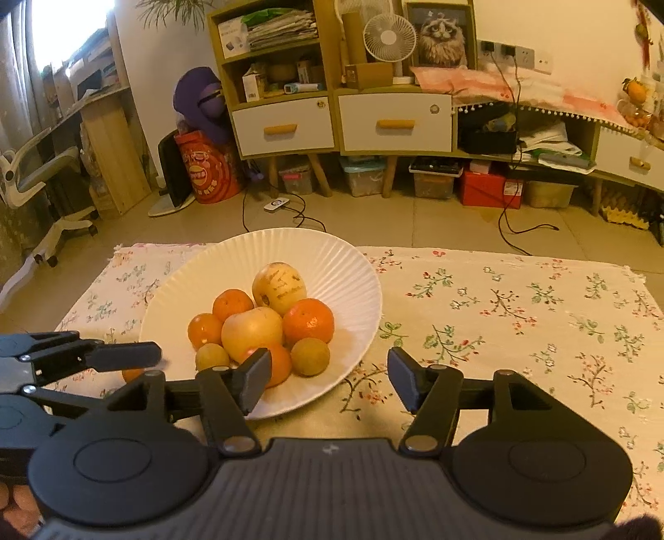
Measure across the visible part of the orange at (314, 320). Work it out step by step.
Physical size ≈ 3.7 cm
Opposite edges: (283, 322), (333, 319)
Size in pixels = √((333 − 283)² + (322 − 319)²) = 50 px
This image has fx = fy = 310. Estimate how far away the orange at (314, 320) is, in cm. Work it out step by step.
Depth = focal length × physical size / size in pixels = 310 × 3.7 / 50 = 22.9 cm
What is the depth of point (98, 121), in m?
1.113
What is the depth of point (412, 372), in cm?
10.5
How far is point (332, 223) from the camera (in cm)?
100.0
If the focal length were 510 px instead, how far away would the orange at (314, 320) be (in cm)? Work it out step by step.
Depth = focal length × physical size / size in pixels = 510 × 3.7 / 50 = 37.7 cm
